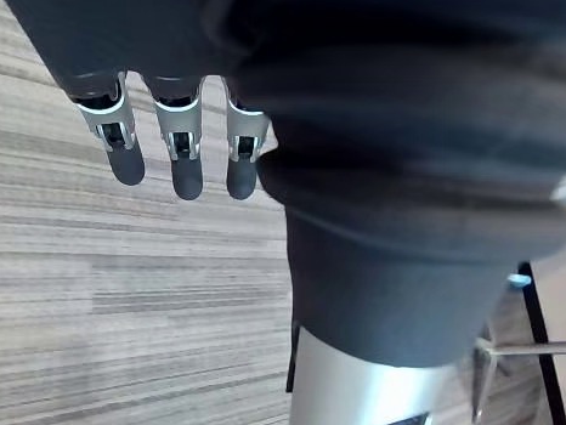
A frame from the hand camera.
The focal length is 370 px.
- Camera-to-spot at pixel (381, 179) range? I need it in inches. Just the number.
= 2.5
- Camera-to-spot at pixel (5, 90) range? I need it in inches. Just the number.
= 22.4
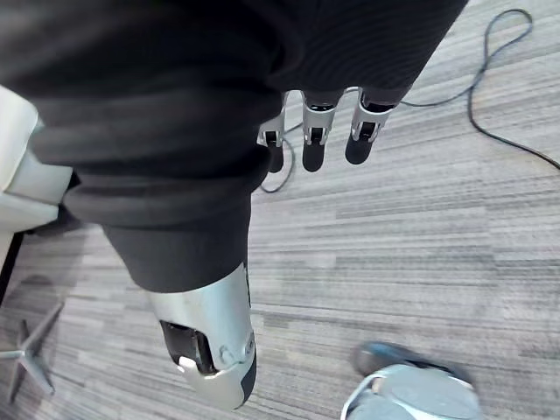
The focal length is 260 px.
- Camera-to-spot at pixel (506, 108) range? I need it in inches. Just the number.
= 21.5
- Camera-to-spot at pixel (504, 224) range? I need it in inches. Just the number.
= 19.5
